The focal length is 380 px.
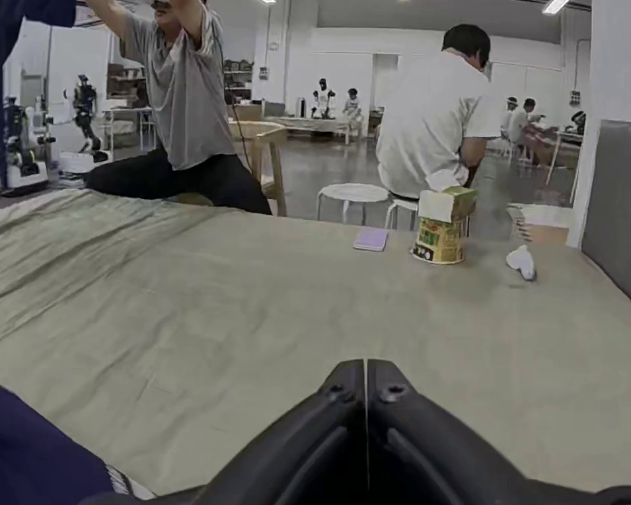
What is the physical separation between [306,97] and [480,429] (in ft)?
30.324

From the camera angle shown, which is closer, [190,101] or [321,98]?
[190,101]

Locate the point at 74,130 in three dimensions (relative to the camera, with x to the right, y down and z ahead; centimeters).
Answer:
(-283.7, -128.2, 367.4)

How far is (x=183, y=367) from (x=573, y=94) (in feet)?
31.139

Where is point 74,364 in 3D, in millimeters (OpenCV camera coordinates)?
(-347, 168, 464)

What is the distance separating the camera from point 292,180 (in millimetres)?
4387

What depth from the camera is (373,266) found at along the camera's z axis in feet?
2.724

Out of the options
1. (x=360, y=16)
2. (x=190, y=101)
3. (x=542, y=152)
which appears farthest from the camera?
(x=360, y=16)

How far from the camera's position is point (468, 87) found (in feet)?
3.867

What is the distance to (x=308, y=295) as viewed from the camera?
696 mm

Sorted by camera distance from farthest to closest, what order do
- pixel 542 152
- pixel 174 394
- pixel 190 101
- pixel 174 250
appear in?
pixel 542 152, pixel 190 101, pixel 174 250, pixel 174 394

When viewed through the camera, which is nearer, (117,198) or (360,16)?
(117,198)

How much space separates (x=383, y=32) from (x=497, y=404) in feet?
29.723

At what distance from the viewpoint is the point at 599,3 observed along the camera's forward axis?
89.6 centimetres

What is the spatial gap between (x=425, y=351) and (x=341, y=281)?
0.862ft

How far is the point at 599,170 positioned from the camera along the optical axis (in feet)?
2.589

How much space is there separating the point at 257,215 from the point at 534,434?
0.960 metres

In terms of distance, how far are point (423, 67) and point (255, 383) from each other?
4.249 feet

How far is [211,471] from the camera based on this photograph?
341 mm

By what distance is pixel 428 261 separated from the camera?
86.0 centimetres

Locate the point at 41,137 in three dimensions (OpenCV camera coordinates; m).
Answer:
(-2.945, -1.066, 3.206)

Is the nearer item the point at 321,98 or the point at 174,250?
the point at 174,250

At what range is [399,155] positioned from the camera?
136.1 centimetres
